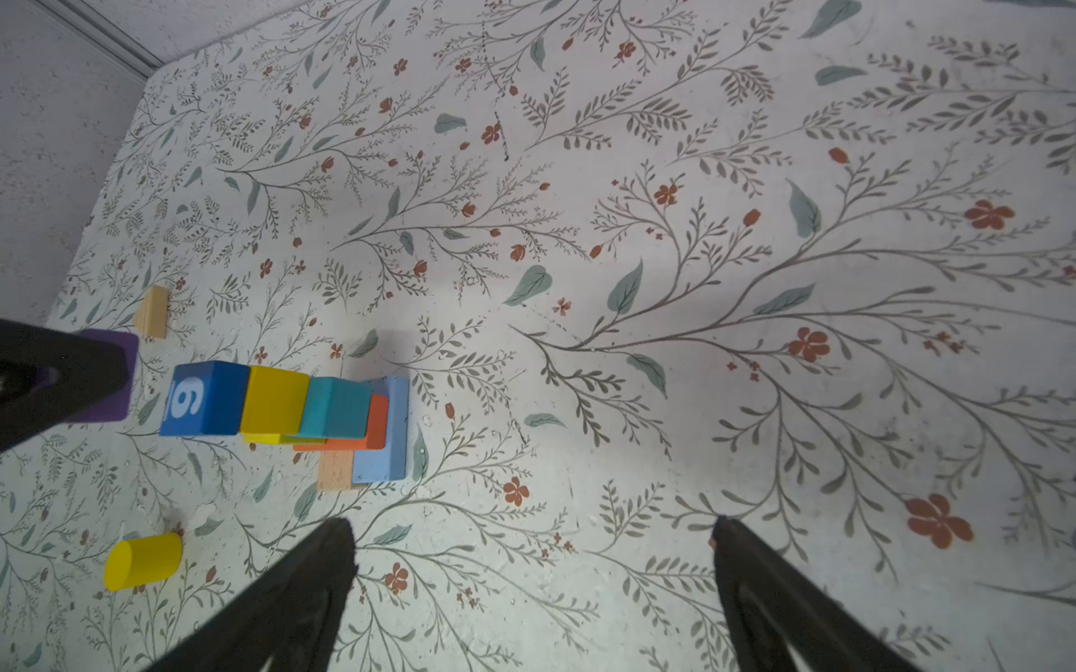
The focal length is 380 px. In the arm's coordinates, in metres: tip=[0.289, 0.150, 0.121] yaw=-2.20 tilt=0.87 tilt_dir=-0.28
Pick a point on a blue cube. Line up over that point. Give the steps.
Blue cube: pixel (204, 399)
Spot straight below the gripper: (612, 502)
Error right in the image ≈ -0.148 m
Error up in the image ≈ 0.043 m
Image right, in the arm's axes = (cos(yaw), sin(yaw)) = (cos(-2.20), sin(-2.20)) = (-0.589, -0.808)
Image up, in the arm's axes = (-sin(yaw), cos(yaw)) = (0.808, -0.589)
Move = error right * image right + error up * image up = -0.148 * (-0.589, -0.808) + 0.043 * (0.808, -0.589) = (0.122, 0.094) m
Goal = tip + move = (0.289, 0.150) + (0.122, 0.094) = (0.411, 0.244) m
Distance to move = sqrt(0.122^2 + 0.094^2) = 0.154 m
Lined up before the move (within 0.02 m)? 0.154 >= 0.02, so no
